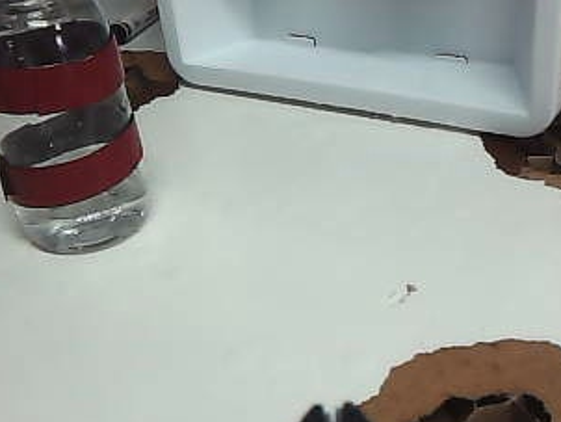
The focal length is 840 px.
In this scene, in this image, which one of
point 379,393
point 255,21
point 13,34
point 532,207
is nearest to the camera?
point 379,393

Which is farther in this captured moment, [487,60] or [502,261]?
[487,60]

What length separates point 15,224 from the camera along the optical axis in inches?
17.21

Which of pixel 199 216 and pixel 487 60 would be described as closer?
pixel 199 216

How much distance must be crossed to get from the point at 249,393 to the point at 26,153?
0.15 metres

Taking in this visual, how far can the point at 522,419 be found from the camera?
0.30 m

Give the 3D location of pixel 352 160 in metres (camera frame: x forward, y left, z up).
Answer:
(0.457, -0.039, 0.027)

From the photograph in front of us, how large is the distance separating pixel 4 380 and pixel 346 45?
0.30 meters

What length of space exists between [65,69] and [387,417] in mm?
193

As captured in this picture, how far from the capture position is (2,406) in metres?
0.33

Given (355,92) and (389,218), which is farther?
(355,92)

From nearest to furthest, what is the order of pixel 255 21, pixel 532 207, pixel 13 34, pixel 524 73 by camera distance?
pixel 13 34 → pixel 532 207 → pixel 524 73 → pixel 255 21

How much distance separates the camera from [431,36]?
501mm

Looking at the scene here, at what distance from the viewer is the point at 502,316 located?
0.34 metres

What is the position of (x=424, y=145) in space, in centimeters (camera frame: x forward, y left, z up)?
(46.3, -8.0, 3.6)

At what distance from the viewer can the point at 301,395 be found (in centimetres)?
31.5

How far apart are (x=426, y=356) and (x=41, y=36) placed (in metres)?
0.20

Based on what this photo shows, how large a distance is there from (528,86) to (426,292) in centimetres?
15.1

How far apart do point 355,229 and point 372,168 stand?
0.06 m

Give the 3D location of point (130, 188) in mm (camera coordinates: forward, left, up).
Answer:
(407, 71, 11)

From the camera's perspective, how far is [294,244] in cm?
39.7

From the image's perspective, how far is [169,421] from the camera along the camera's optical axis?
1.022ft

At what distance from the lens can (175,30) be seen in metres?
0.54
